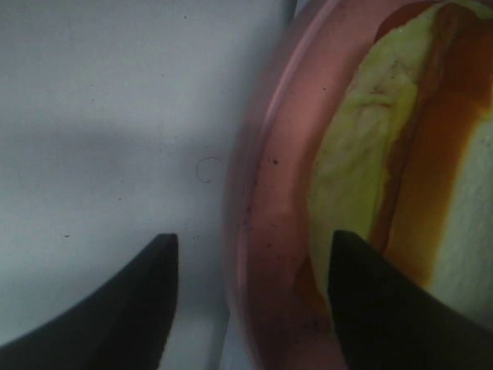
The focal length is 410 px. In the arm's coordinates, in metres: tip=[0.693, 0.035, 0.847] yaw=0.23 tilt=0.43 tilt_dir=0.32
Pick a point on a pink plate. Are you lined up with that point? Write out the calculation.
Pink plate: at (322, 49)
Spot straight below the gripper: (170, 163)
Offset right in the image ≈ 0.046 m
Offset up in the image ≈ 0.057 m
Image right, in the arm's axes = (cos(yaw), sin(yaw)) = (cos(0.23), sin(0.23)) = (0.974, 0.228)
Image up, in the arm's axes = (-sin(yaw), cos(yaw)) = (-0.228, 0.974)
Move = offset right * image right + offset up * image up = 0.046 * (0.974, 0.228) + 0.057 * (-0.228, 0.974) = (0.032, 0.066) m
Target = tip + move = (0.693, 0.035) + (0.032, 0.066) = (0.725, 0.101) m
Length of the move = sqrt(0.032^2 + 0.066^2) = 0.073 m
Lined up (within 0.02 m)? 0.073 >= 0.02, so no
